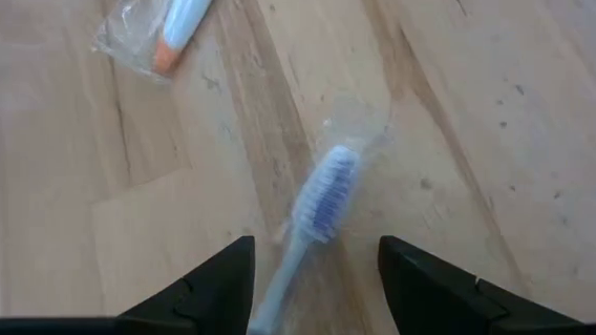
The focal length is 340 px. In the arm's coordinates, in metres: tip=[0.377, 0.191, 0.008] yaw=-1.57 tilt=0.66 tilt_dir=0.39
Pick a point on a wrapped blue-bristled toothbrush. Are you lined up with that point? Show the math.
Wrapped blue-bristled toothbrush: pixel (316, 207)
Where the gripper would land if it went straight down: (320, 249)
Gap right in the picture ≈ 0.000 m
Gap up in the picture ≈ 0.014 m
Picture right, in the arm's axes = (cos(yaw), sin(yaw)) = (cos(-1.57), sin(-1.57)) = (0.001, -1.000)
Picture up, in the arm's axes = (-sin(yaw), cos(yaw)) = (1.000, 0.001)
Move = gap right · picture right + gap up · picture up = 0.000 · (0.001, -1.000) + 0.014 · (1.000, 0.001) = (0.014, 0.000) m
Target = tip + move = (0.377, 0.191) + (0.014, 0.000) = (0.391, 0.191) m
Length of the move = √(0.014² + 0.000²) = 0.014 m
Lined up (within 0.02 m)? 0.014 < 0.02, so yes
